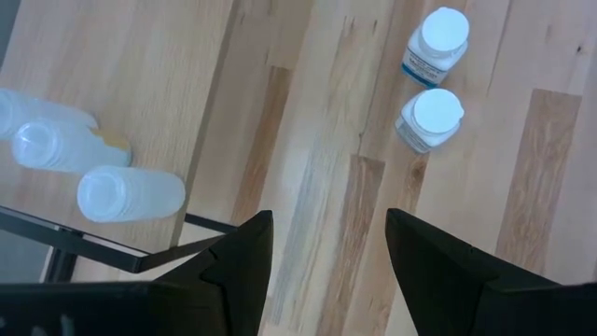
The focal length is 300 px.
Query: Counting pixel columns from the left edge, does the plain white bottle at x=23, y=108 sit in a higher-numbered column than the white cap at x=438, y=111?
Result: No.
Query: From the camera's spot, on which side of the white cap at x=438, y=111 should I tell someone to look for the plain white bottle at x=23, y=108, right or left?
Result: Left.
